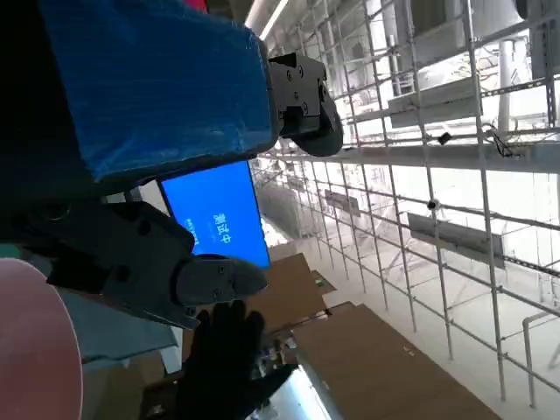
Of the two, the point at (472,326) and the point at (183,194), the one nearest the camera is the point at (183,194).
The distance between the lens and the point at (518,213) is 2.39 m.
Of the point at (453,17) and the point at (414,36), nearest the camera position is the point at (453,17).
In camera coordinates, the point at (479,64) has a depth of 2.31 m.
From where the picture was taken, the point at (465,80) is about 2.35 m away.
